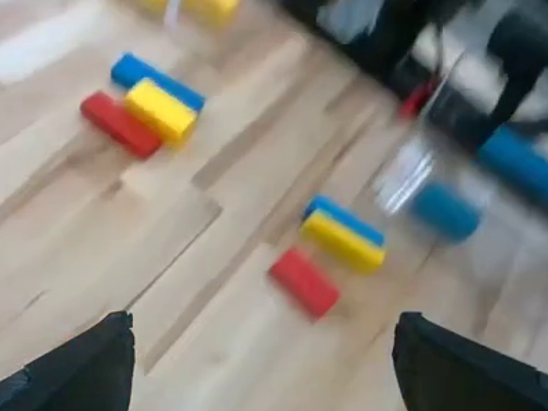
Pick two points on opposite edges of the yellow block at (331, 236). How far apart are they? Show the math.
Real size ≈ 7.8 cm
Endpoints: (305, 220), (379, 265)
Size in the image = sqrt((379 - 305)^2 + (265 - 220)^2) = 87 px
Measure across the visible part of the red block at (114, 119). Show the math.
Real size ≈ 7.7 cm
Endpoints: (87, 98), (154, 150)
Size in the image = sqrt((154 - 87)^2 + (150 - 98)^2) = 85 px
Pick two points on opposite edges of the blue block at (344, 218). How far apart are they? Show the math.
Real size ≈ 6.8 cm
Endpoints: (307, 205), (376, 230)
Size in the image = sqrt((376 - 307)^2 + (230 - 205)^2) = 73 px
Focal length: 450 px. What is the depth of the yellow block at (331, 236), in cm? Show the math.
Depth = focal length * real size / size in the image = 450 * 7.8 / 87 = 40.3 cm
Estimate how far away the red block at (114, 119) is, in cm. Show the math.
Depth = focal length * real size / size in the image = 450 * 7.7 / 85 = 40.8 cm
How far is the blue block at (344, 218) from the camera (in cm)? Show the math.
Depth = focal length * real size / size in the image = 450 * 6.8 / 73 = 41.9 cm
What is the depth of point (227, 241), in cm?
39.8
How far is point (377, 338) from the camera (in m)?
0.399
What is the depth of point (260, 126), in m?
0.464
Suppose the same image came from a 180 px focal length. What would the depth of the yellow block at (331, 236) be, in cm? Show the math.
Depth = focal length * real size / size in the image = 180 * 7.8 / 87 = 16.1 cm
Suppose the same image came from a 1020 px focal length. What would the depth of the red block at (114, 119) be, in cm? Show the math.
Depth = focal length * real size / size in the image = 1020 * 7.7 / 85 = 92.4 cm
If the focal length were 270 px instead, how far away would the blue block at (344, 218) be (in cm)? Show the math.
Depth = focal length * real size / size in the image = 270 * 6.8 / 73 = 25.2 cm
